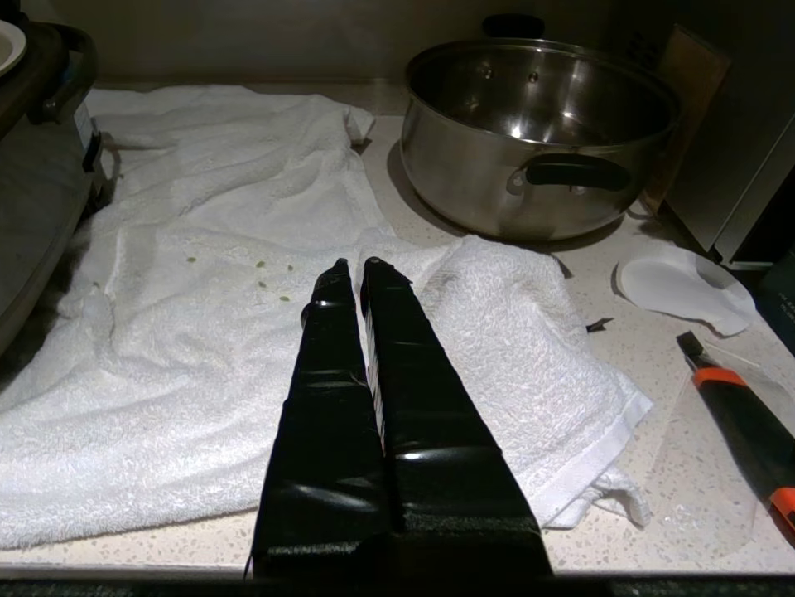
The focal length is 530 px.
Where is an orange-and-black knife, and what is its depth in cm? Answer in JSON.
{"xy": [793, 486], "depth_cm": 31.0}
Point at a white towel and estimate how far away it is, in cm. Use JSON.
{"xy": [112, 442], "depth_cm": 33.4}
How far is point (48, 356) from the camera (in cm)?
38.1
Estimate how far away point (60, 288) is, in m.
0.43
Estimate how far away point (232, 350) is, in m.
0.39
